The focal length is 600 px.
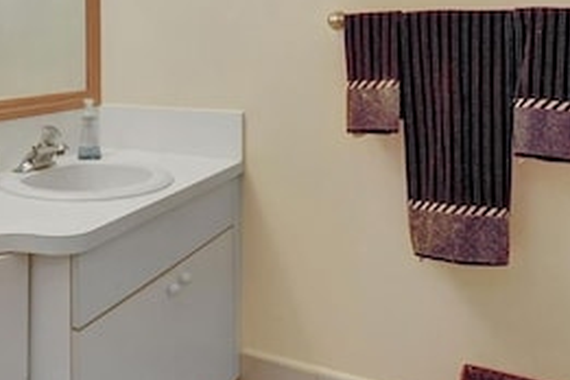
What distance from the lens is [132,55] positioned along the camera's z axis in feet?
5.96

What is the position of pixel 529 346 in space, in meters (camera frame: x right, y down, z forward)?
(0.56, 0.36, 1.67)

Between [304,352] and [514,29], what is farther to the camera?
[304,352]

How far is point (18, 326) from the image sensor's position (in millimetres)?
1042

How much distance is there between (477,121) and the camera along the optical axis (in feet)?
4.96

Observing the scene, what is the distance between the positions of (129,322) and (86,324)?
15 cm

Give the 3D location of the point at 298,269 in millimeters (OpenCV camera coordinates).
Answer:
(19, 216, 1805)

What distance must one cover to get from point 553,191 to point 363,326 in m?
0.59

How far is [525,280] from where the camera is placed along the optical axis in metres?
1.65

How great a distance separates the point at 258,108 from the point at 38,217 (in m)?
0.80

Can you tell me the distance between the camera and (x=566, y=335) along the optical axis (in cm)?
165

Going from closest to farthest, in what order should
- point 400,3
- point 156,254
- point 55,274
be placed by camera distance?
point 55,274 < point 156,254 < point 400,3

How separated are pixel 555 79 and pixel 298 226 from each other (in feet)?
2.40

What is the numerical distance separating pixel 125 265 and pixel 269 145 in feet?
2.20

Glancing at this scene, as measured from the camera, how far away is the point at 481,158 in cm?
152

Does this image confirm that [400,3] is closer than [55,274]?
No

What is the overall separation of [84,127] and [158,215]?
0.55 meters

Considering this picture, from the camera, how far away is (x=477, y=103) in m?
1.51

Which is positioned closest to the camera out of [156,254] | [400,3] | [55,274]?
[55,274]

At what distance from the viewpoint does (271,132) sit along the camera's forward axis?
1742 millimetres

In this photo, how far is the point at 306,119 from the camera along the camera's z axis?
1705mm

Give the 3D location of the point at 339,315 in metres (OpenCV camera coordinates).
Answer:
(0.13, 0.33, 1.80)
